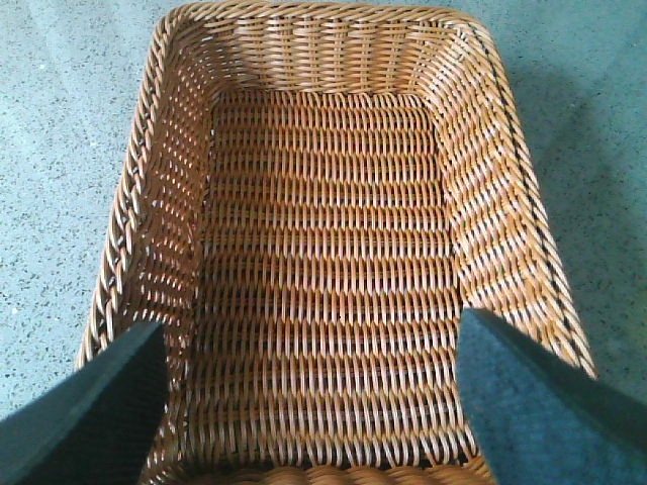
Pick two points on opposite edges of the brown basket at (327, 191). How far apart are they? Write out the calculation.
True span: about 24.4 cm
Edge pixels: (106, 242), (553, 242)
Span in pixels = 553 - 106 = 447 px
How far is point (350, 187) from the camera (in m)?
0.354
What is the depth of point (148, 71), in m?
0.330
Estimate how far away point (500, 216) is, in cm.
30.5
